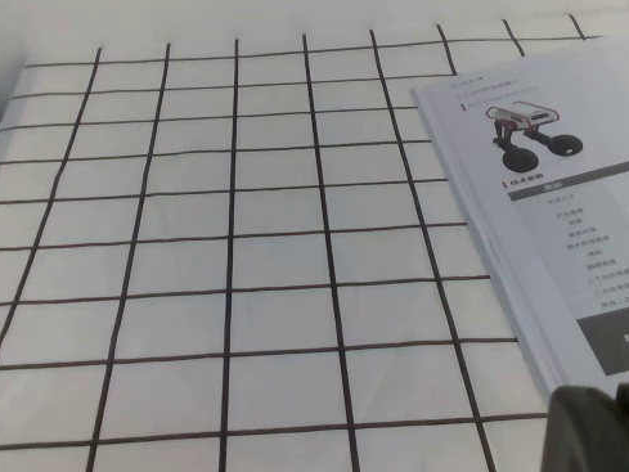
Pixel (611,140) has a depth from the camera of 44 centimetres.
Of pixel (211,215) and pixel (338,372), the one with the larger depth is pixel (211,215).
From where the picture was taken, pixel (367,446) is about 31 centimetres away.
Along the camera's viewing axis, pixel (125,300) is 38 centimetres out.
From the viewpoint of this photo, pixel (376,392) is 33 centimetres away.
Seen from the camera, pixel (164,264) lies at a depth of 40 centimetres.
